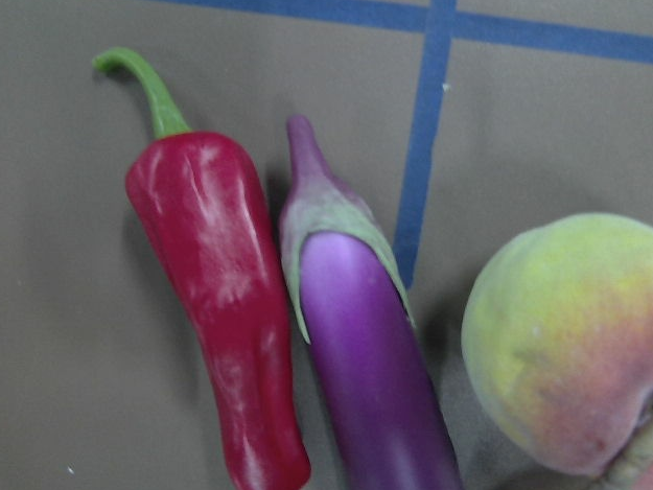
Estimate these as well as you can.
<question>Roughly how far is the chili @ x=227, y=307 from pixel x=23, y=166 in the actual scene (millimetres)? Just the number.</question>
<answer>104</answer>
<question>Of the two, pixel x=146, y=304 and the chili @ x=227, y=307, which one is farther back?</question>
<answer>pixel x=146, y=304</answer>
<question>How far is it from pixel x=438, y=261 over to pixel x=146, y=304 (millimetres)? Just the number.</question>
<answer>114</answer>
<question>distance from pixel x=242, y=429 to pixel x=366, y=472 (millimetres)? Just the number.</question>
<answer>43</answer>
<question>How much is the distance from pixel x=549, y=365 to pixel x=251, y=412 (millimetres)? Just the number.</question>
<answer>93</answer>
<question>So how far away from us is pixel x=251, y=412 in this picture (millimetres)? Just the number.</question>
<answer>161</answer>
